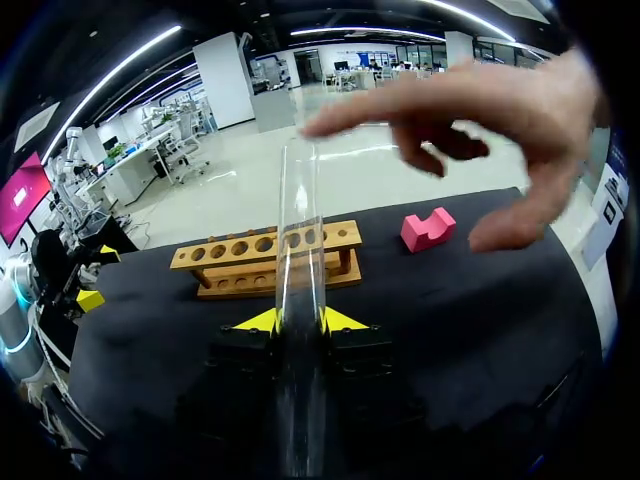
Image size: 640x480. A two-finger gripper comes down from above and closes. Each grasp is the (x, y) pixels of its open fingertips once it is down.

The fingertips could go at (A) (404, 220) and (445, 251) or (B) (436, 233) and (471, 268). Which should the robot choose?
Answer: A

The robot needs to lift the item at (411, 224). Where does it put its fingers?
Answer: [[425, 217], [447, 247]]

